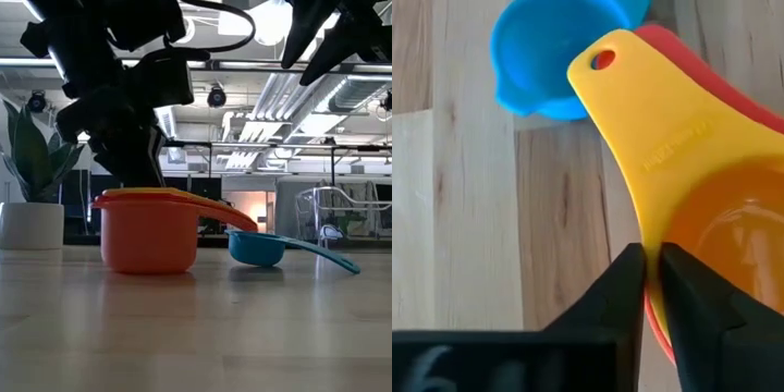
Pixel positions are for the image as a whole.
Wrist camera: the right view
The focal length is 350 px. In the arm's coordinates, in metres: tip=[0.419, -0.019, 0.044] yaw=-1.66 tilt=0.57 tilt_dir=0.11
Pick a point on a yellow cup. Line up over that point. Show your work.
Yellow cup: pixel (763, 235)
Going straight down, the gripper lands at: (660, 264)
Offset right in the picture ≈ 0.035 m
Offset up in the picture ≈ 0.007 m
Picture right, in the arm's axes = (cos(yaw), sin(yaw)) = (cos(-1.66), sin(-1.66)) = (-0.089, -0.996)
Picture up, in the arm's axes = (-sin(yaw), cos(yaw)) = (0.996, -0.089)
Move = offset right × picture right + offset up × picture up = 0.035 × (-0.089, -0.996) + 0.007 × (0.996, -0.089) = (0.004, -0.035) m
Target = tip + move = (0.419, -0.019) + (0.004, -0.035) = (0.423, -0.054) m
Length of the move = √(0.004² + (-0.035)²) = 0.035 m
Lined up before moving (within 0.02 m)? 0.035 ≥ 0.02, so no
